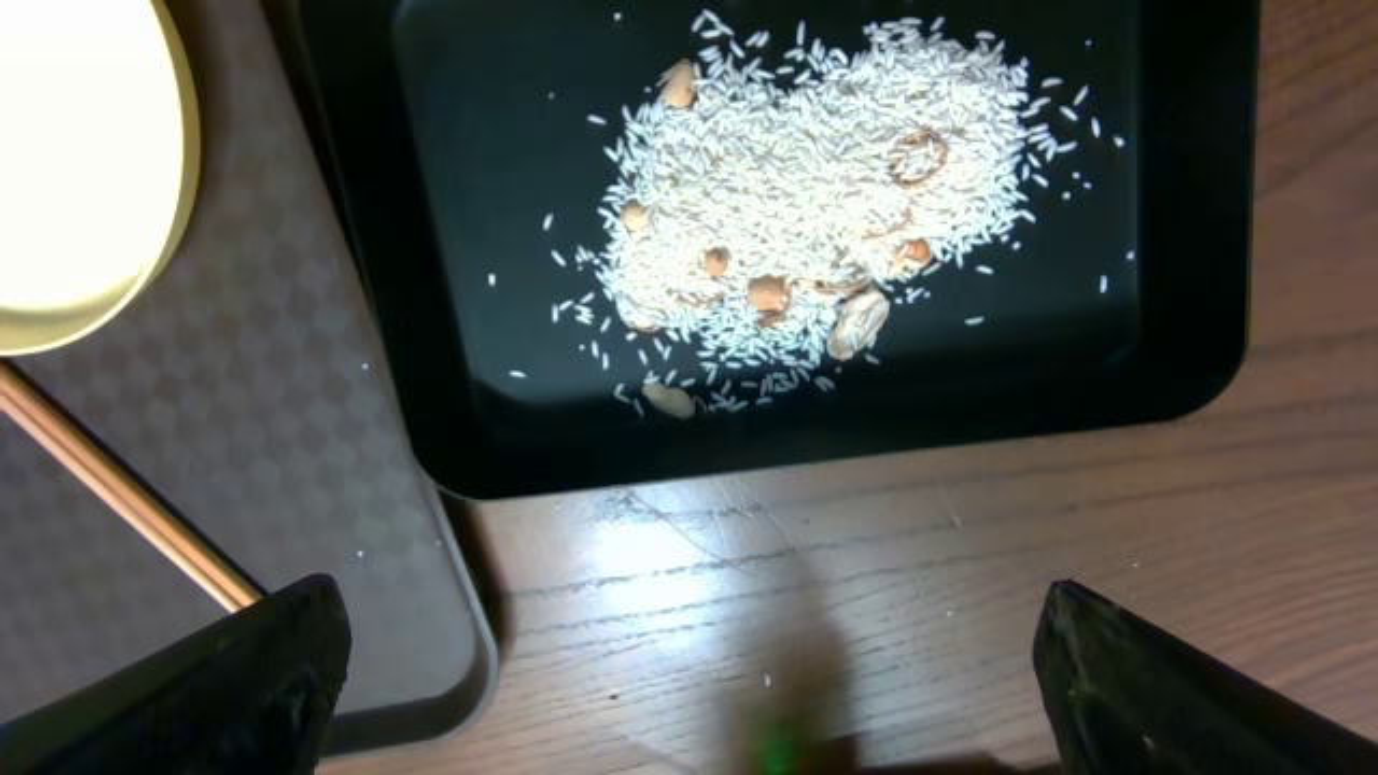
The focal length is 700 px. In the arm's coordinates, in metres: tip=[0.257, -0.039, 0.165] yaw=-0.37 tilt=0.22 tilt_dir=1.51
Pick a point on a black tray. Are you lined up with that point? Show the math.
Black tray: at (466, 153)
Spot straight below the gripper: (716, 376)
Gap right in the image ≈ -0.092 m
Gap up in the image ≈ 0.081 m
Image right, in the arm's axes = (cos(yaw), sin(yaw)) = (cos(-0.37), sin(-0.37)) = (0.932, -0.362)
Image up, in the arm's axes = (-sin(yaw), cos(yaw)) = (0.362, 0.932)
Move = gap right × image right + gap up × image up = -0.092 × (0.932, -0.362) + 0.081 × (0.362, 0.932) = (-0.056, 0.109) m
Target = tip + move = (0.257, -0.039) + (-0.056, 0.109) = (0.201, 0.070) m
Distance to move = √((-0.056)² + 0.109²) = 0.123 m
Lined up (within 0.02 m)? 0.123 ≥ 0.02, so no
